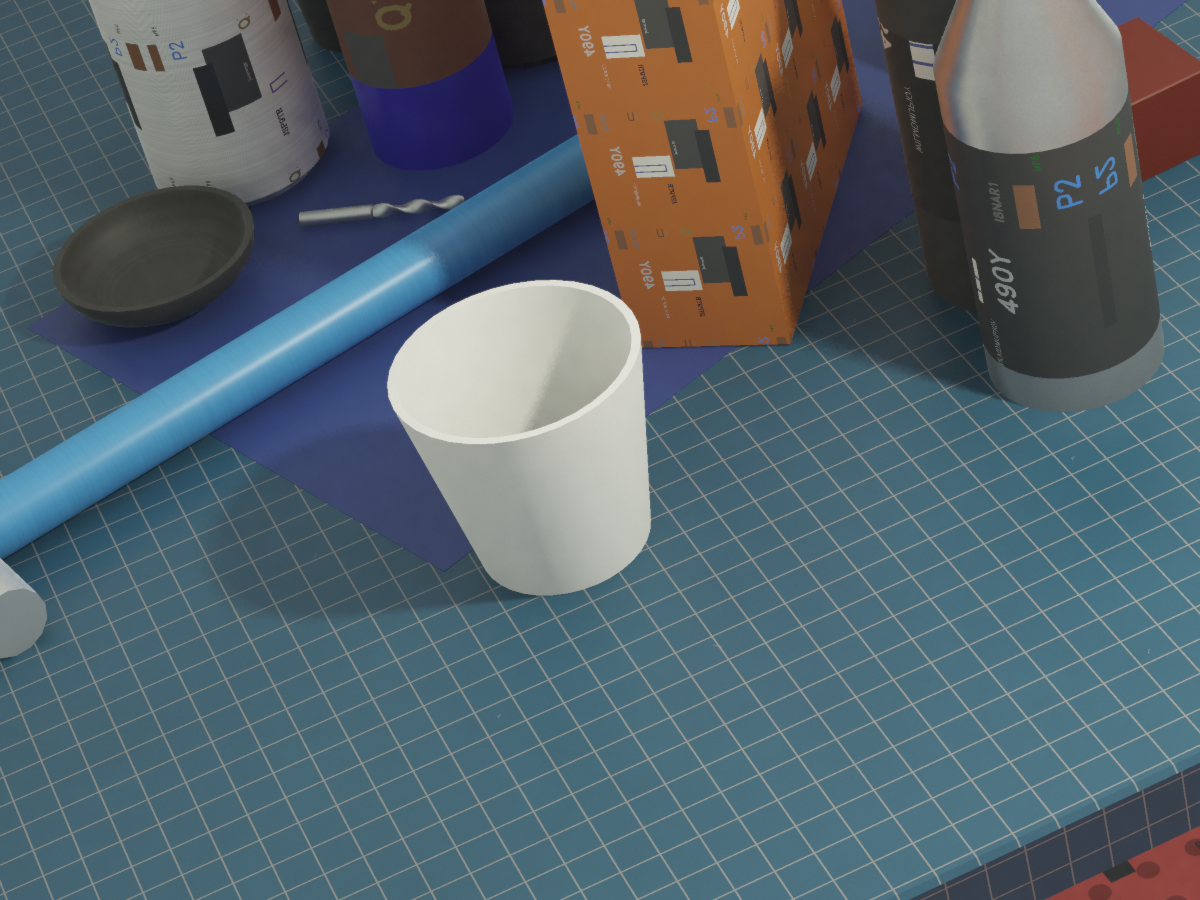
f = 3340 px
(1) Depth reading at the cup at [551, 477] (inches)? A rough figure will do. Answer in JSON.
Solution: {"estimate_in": 43}
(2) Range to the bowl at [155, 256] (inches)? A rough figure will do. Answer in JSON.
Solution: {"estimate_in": 52}
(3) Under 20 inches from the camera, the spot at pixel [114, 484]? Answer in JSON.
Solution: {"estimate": false}
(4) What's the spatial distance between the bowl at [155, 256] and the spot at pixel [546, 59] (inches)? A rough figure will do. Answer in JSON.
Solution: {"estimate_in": 7}
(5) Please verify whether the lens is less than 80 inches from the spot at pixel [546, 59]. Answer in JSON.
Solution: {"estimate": true}
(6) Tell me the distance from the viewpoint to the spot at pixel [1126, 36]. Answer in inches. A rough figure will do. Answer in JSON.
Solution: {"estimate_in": 49}
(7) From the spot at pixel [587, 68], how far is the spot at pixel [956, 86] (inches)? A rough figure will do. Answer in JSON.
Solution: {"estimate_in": 5}
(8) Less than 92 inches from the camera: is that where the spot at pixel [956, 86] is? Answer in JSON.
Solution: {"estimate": true}
